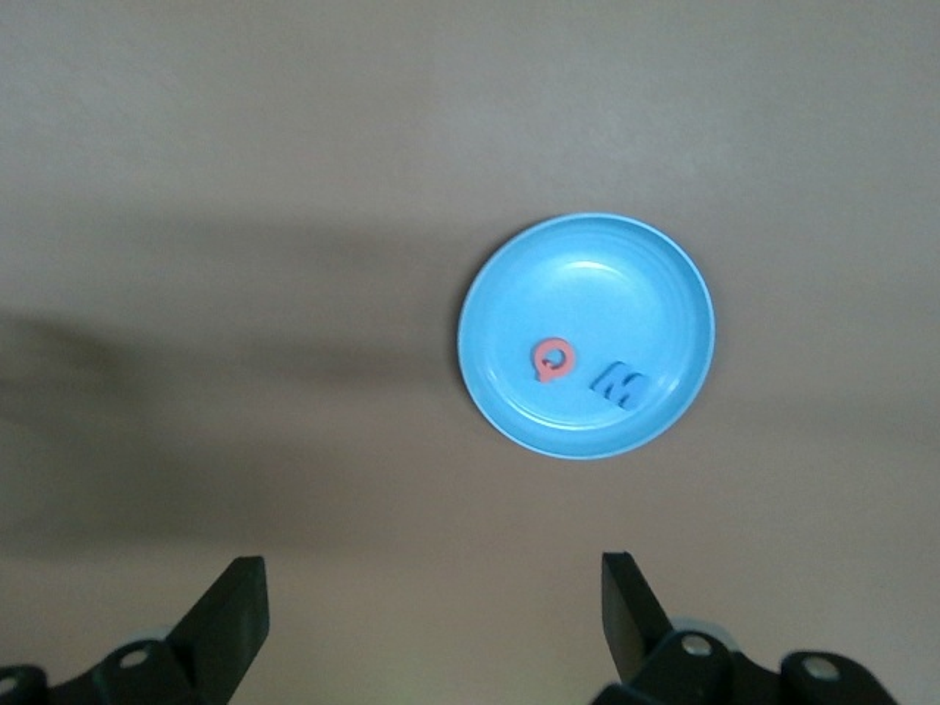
(1) How far is the blue plate at (586,243) in front of your fingers, counting only the gripper's forward direction, in millimetres? Roughly is fine. Say it as you would aloud.
Solution: Two hundred eighty-six millimetres.
(2) Which way is the blue plate at (586,243), left or right of the gripper jaws?
Solution: Right.
(3) To aim straight at the blue plate at (586,243), how far up or down in the end effector's frame should the gripper travel, in millimetres? Roughly is fine. Say it as you would aloud.
Solution: Up by one hundred thirteen millimetres.
